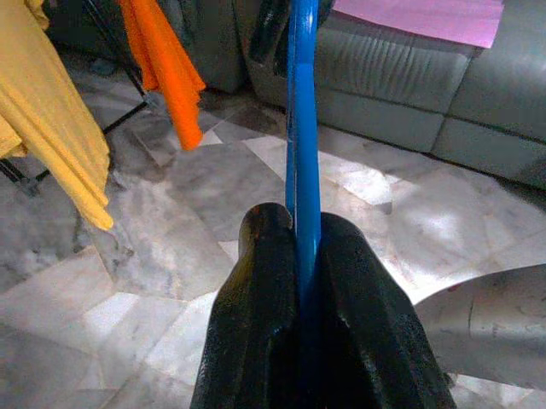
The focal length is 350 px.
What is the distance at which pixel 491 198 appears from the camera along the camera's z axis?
108.5 centimetres

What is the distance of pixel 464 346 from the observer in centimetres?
32.4

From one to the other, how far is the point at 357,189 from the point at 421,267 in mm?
316

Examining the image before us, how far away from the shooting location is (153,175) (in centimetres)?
117.9

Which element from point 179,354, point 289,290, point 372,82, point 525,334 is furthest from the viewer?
point 372,82

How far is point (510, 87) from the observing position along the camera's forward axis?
0.856 metres

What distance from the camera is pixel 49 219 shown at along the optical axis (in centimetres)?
109.4

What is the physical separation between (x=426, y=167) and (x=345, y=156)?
273 mm

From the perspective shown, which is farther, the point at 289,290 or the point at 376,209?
the point at 376,209

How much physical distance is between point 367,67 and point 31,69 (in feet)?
2.688

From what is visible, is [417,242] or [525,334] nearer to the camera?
[525,334]

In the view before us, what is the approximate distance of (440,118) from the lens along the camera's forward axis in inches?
40.77

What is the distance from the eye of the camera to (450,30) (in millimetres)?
858

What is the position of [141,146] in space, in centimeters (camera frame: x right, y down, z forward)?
(-49.6, -21.2, 127.9)

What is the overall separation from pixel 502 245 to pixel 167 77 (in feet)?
3.318

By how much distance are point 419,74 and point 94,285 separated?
1.046m

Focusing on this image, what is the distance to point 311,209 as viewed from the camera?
0.253 ft

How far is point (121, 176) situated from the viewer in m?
1.190

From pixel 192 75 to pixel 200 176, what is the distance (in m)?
0.337

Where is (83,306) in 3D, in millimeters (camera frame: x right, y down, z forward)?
(-504, 266, 908)

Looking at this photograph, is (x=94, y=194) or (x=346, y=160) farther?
(x=346, y=160)

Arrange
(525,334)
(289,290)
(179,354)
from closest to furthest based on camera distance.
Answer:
(289,290) < (525,334) < (179,354)

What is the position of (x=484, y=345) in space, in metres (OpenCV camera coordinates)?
(0.183, 0.124, 0.307)
